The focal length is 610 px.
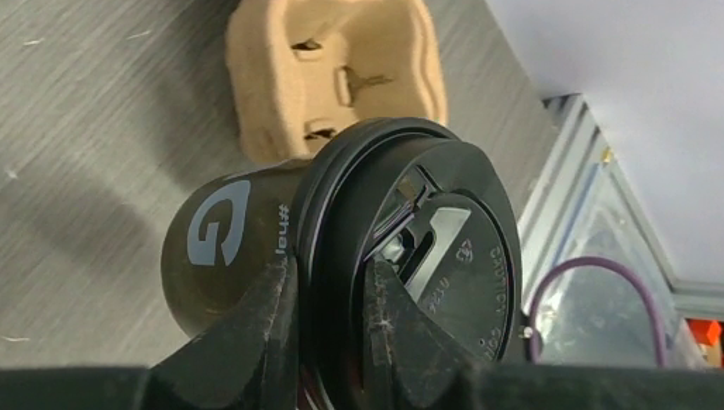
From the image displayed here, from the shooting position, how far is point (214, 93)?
31.1 centimetres

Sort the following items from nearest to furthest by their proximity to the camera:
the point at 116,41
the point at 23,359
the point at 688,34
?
the point at 23,359
the point at 116,41
the point at 688,34

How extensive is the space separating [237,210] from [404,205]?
0.052 m

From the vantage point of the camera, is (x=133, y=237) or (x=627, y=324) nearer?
(x=133, y=237)

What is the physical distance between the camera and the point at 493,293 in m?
0.182

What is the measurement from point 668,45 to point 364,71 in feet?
0.978

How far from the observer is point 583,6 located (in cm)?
49.3

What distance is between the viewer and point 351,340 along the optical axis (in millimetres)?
136

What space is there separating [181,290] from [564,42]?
0.448 meters

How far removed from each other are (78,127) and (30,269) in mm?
65

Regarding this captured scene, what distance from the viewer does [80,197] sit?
0.264m

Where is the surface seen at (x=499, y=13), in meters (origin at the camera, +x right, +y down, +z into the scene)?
(0.117, -0.163, 0.522)

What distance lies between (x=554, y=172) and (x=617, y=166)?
0.118m

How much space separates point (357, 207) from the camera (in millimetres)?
141

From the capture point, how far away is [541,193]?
0.521 metres

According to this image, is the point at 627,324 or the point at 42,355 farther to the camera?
the point at 627,324

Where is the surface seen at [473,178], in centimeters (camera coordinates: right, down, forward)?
(3.1, -0.7, 17.0)

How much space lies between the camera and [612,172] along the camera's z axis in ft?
1.989

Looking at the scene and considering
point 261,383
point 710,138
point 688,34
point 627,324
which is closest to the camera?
point 261,383

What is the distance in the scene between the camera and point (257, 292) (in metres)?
0.118

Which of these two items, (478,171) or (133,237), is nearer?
(478,171)

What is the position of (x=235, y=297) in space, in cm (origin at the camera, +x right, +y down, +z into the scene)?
(-3.4, 2.5, 16.1)

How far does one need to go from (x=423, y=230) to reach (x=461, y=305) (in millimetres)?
29
